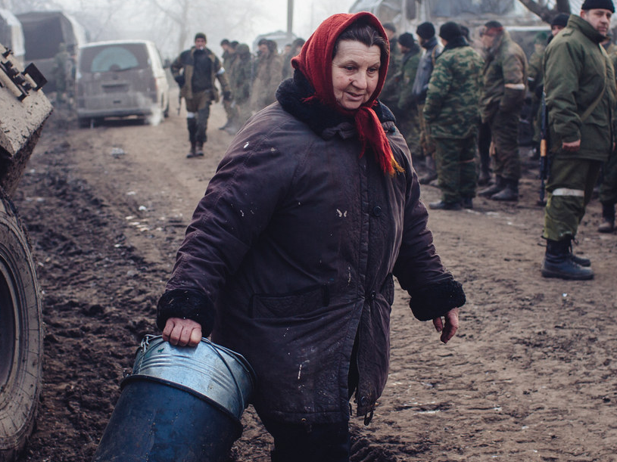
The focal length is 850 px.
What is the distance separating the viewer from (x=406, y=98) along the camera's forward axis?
11201 mm

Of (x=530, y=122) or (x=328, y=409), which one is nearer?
(x=328, y=409)

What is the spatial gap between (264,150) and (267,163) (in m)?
0.05

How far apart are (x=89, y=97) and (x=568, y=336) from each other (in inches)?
561

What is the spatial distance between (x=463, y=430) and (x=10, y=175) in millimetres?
2517

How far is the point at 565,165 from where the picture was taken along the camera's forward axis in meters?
6.03

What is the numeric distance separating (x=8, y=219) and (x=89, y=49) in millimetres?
14949

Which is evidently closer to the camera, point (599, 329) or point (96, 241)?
point (599, 329)

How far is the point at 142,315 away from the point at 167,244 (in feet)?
6.64

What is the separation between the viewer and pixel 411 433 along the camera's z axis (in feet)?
12.1

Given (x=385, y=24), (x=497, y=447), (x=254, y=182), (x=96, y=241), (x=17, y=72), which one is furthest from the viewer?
(x=385, y=24)

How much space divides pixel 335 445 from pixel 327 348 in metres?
0.30

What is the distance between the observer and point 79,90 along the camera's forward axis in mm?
17406

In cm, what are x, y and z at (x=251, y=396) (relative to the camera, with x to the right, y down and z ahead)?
(-16, 46, 239)

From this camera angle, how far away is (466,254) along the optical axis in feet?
22.9

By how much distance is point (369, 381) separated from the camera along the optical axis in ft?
8.23

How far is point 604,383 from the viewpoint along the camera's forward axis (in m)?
4.21

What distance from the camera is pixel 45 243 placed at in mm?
7428

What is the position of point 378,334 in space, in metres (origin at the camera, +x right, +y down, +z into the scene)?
(0.20, 0.31, 2.52)

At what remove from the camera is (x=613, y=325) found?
16.8ft

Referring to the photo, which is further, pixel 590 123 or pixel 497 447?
pixel 590 123

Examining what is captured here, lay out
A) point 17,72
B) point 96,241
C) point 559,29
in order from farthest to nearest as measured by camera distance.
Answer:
1. point 559,29
2. point 96,241
3. point 17,72

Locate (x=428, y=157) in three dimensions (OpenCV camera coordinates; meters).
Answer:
(1.72, -1.06, 12.21)
